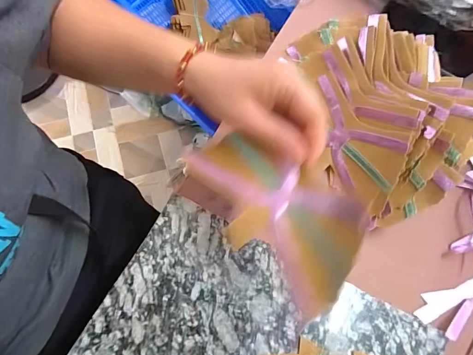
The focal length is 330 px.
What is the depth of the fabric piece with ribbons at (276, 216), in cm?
26.0
